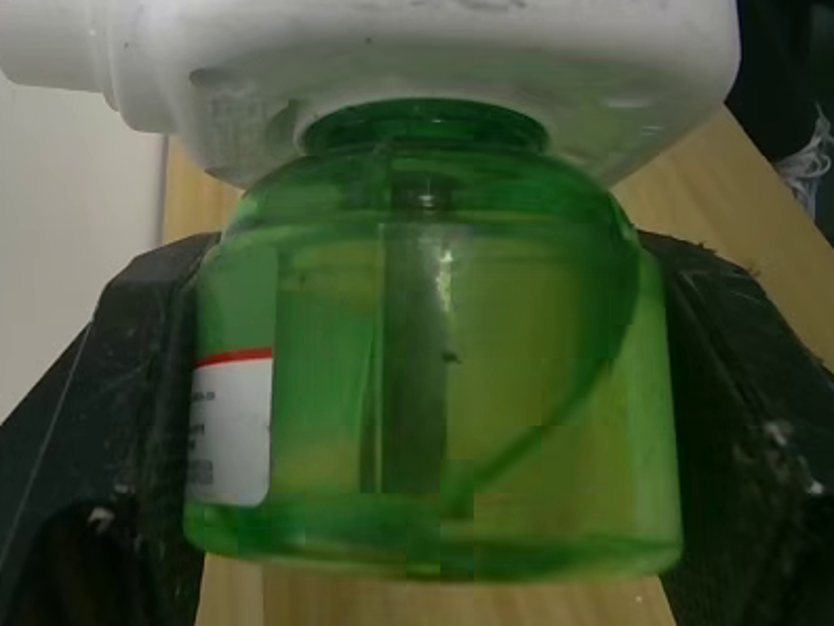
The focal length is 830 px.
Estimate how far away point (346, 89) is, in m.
0.07
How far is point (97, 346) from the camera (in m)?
0.07
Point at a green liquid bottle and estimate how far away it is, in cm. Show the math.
Location: (422, 344)
Opposite edges: (430, 580), (448, 102)
Apparent size = √((448 - 430)² + (580 - 102)²) = 478 px
Physical size ≈ 3.7 cm
Depth = focal length · physical size / apparent size = 830 · 3.7 / 478 = 6.4 cm
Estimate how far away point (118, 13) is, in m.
0.07
